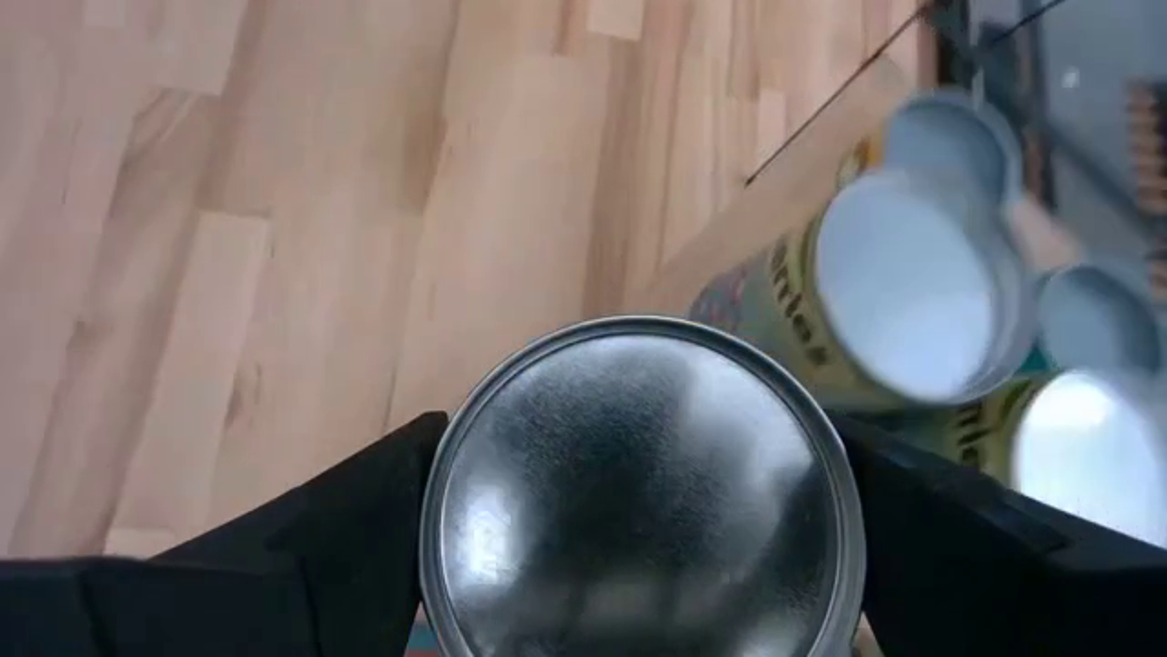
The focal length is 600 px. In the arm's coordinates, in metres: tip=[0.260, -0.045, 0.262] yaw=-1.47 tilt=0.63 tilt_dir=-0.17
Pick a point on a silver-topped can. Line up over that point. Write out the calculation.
Silver-topped can: pixel (642, 491)
Spot straight below the gripper: (639, 434)
Gap right in the image ≈ 0.000 m
Gap up in the image ≈ -0.010 m
Image right, in the arm's axes = (cos(yaw), sin(yaw)) = (cos(-1.47), sin(-1.47)) = (0.101, -0.995)
Image up, in the arm's axes = (-sin(yaw), cos(yaw)) = (0.995, 0.101)
Move = gap right · image right + gap up · image up = 0.000 · (0.101, -0.995) + (-0.010) · (0.995, 0.101) = (-0.010, -0.001) m
New position = tip + move = (0.260, -0.045) + (-0.010, -0.001) = (0.250, -0.046) m
Distance to move = √((-0.010)² + (-0.001)²) = 0.010 m
Lined up already (within 0.02 m)? 0.010 < 0.02, so yes
